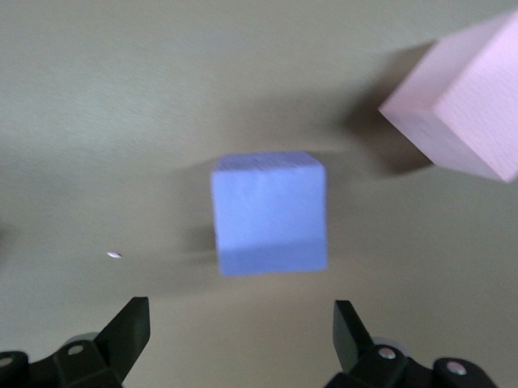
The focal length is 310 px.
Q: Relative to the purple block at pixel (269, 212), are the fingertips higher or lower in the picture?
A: Lower
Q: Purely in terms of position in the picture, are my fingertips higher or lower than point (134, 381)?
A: Higher
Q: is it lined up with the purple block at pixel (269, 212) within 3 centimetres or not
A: No
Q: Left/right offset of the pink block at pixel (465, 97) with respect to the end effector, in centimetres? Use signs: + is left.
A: -10.7
